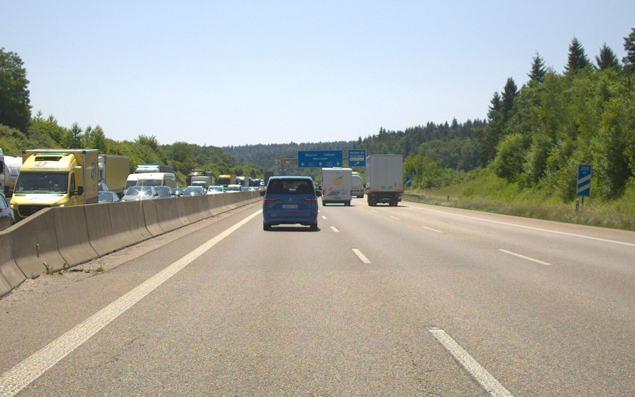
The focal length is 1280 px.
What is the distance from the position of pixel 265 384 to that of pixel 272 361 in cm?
112

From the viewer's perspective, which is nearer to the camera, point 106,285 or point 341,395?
point 341,395

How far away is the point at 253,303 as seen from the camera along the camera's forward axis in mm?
16148

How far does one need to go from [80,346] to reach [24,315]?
3.05 metres

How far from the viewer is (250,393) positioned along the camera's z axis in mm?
9174

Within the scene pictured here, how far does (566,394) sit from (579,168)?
219 feet

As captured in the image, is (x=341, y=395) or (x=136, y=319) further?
(x=136, y=319)

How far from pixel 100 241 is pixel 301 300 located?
11068mm

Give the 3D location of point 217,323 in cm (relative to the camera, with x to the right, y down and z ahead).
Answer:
(-108, 134, 1381)

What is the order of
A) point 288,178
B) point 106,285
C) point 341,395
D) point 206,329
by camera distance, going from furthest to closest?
point 288,178 → point 106,285 → point 206,329 → point 341,395

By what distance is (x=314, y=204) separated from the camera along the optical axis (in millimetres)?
41986

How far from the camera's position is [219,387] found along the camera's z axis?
31.3ft

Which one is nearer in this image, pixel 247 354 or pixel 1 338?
pixel 247 354

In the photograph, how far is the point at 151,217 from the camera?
1442 inches

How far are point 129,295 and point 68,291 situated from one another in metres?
1.11

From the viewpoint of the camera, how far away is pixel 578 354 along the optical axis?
37.7 ft

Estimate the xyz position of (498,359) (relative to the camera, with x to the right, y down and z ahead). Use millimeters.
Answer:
(1571, 1388, 11135)

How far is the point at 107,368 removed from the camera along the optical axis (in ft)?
34.5

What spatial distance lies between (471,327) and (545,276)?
7.81m

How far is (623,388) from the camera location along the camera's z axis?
375 inches

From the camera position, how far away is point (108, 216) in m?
28.6

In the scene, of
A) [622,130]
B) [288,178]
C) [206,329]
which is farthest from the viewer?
[622,130]

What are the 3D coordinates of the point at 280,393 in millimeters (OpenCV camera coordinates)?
(-266, 1401, 9266)
